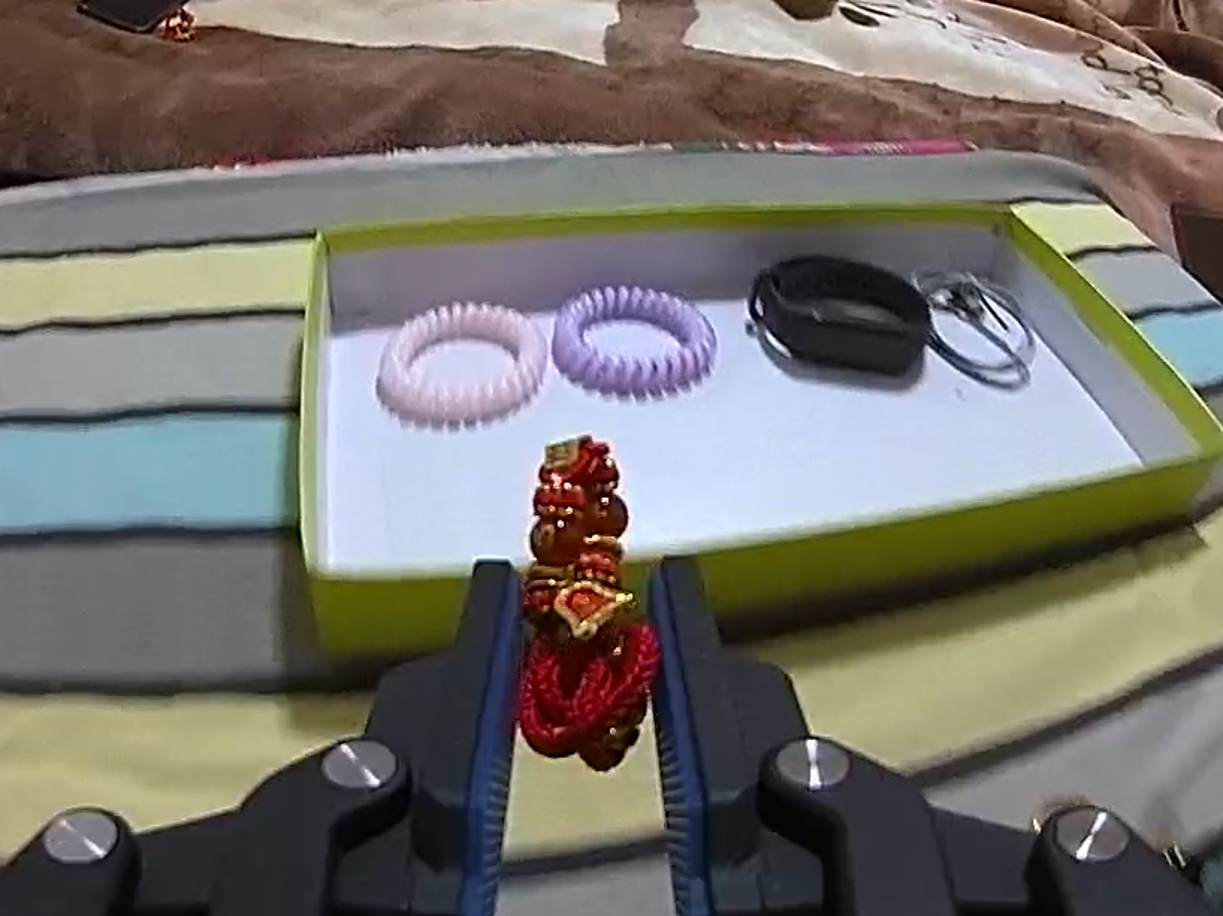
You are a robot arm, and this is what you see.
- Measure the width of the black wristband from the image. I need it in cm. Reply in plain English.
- 6.5 centimeters
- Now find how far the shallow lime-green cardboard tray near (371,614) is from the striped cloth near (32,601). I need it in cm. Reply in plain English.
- That's roughly 10.0 centimeters.
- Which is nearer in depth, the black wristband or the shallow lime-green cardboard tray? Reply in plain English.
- The shallow lime-green cardboard tray, I think.
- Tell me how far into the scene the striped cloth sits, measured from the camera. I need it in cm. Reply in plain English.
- Approximately 20.7 centimeters.
